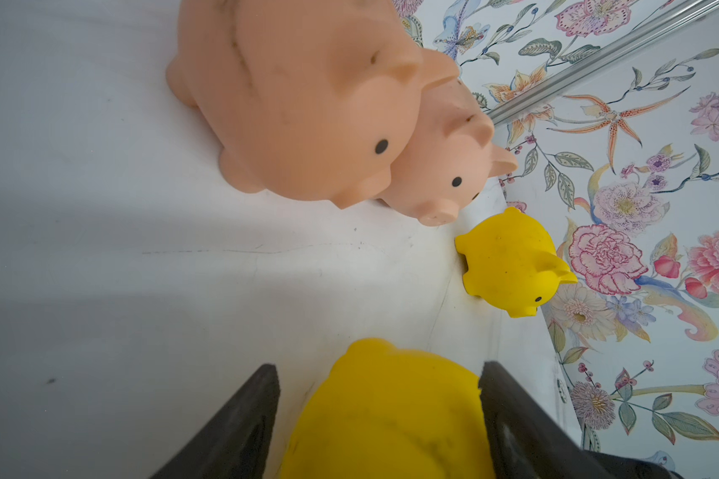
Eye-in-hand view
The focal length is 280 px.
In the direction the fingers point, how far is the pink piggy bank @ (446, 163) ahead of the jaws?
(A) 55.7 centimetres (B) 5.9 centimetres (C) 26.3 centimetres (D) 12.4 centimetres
(D) 12.4 centimetres
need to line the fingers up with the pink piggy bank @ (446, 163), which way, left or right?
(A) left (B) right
(B) right
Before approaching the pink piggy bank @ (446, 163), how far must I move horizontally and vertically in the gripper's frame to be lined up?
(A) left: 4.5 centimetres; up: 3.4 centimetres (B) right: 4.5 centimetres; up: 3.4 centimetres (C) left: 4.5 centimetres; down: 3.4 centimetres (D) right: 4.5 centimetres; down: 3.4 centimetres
(B) right: 4.5 centimetres; up: 3.4 centimetres
